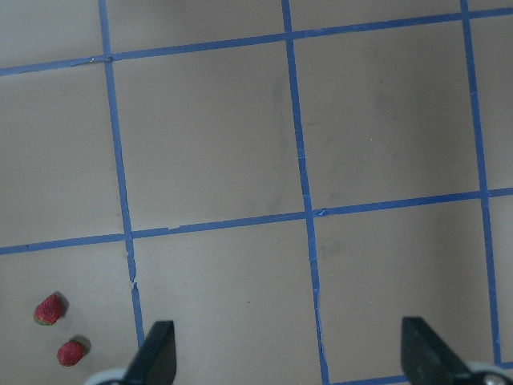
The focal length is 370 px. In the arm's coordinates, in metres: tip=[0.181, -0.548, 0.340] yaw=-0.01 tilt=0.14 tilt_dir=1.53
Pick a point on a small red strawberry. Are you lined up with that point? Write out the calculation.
Small red strawberry: at (49, 310)
Spot straight below the gripper: (268, 245)
Error right in the image ≈ -0.284 m
Error up in the image ≈ -0.077 m
Image right, in the arm's axes = (cos(yaw), sin(yaw)) = (cos(-0.01), sin(-0.01)) = (1.000, -0.010)
Image up, in the arm's axes = (-sin(yaw), cos(yaw)) = (0.010, 1.000)
Move = error right × image right + error up × image up = -0.284 × (1.000, -0.010) + (-0.077) × (0.010, 1.000) = (-0.285, -0.074) m
Goal = tip + move = (0.181, -0.548) + (-0.285, -0.074) = (-0.104, -0.622) m
Distance to move = √((-0.285)² + (-0.074)²) = 0.294 m
Lined up (within 0.02 m)? 0.294 ≥ 0.02, so no
